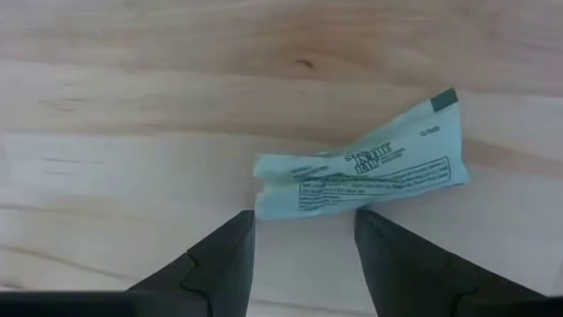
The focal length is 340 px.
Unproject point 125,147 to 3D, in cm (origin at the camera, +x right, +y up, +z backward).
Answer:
(-4.6, 0.3, -9.9)

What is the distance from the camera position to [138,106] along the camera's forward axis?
3.73 inches

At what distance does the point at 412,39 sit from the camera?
85 millimetres

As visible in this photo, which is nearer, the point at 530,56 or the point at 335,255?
the point at 530,56

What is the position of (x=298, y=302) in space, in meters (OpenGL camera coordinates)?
(0.006, -0.048, -0.113)

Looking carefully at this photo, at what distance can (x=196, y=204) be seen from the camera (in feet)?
0.339

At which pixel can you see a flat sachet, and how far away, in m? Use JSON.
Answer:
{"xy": [364, 173], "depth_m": 0.093}

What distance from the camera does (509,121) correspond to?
0.293 ft

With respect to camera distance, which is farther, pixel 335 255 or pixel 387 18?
pixel 335 255

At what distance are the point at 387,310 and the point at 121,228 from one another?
0.271 feet

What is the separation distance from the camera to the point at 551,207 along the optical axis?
0.096 m

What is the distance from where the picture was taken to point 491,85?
87 mm

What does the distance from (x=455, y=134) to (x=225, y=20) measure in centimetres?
6.5

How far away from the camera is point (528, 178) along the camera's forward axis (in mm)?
94

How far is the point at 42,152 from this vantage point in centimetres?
10.1

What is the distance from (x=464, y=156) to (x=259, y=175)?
2.22 inches

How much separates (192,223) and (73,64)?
0.185 ft
